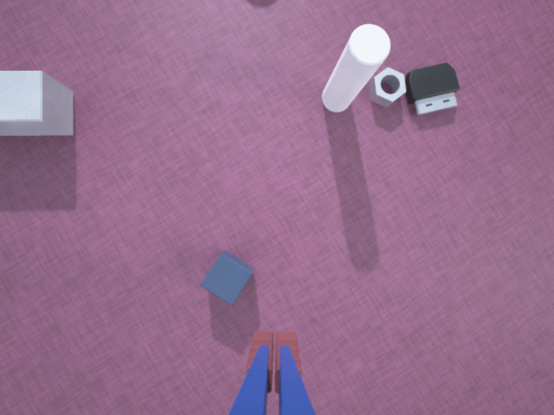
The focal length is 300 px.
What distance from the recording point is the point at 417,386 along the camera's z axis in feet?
0.632

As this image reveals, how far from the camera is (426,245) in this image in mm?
197

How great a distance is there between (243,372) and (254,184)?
0.118 metres

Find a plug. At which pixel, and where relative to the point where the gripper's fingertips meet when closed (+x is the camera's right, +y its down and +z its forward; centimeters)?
(432, 88), offset (10.1, -13.4, 6.2)

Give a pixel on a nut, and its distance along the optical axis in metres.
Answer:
(393, 81), 0.194 metres

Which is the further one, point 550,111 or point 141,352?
point 550,111

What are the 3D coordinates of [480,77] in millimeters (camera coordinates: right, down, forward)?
(138, -88, 203)

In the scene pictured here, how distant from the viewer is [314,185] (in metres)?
0.194

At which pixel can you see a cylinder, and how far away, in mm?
(356, 66), 140 mm

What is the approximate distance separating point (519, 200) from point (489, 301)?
0.232ft

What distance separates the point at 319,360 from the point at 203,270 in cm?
9.3

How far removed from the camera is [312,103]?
0.196m

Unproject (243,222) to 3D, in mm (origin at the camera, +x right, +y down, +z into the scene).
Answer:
(-21, 10, 190)

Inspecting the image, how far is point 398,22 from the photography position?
201mm

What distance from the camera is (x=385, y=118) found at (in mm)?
198

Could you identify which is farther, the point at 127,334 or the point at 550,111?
the point at 550,111

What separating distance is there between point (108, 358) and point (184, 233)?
88mm

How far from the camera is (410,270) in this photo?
19.5 cm

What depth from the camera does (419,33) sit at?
0.202m

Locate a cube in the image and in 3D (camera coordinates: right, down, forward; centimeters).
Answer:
(228, 277), at (-2.7, 3.9, 16.8)
